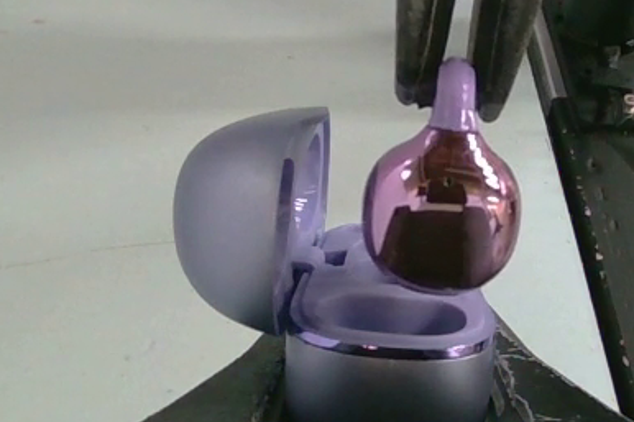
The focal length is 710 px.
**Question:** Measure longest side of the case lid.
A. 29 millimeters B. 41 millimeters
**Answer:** A

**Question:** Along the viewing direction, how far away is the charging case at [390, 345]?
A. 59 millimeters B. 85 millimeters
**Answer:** B

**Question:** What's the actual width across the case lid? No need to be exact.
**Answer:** 19 millimeters

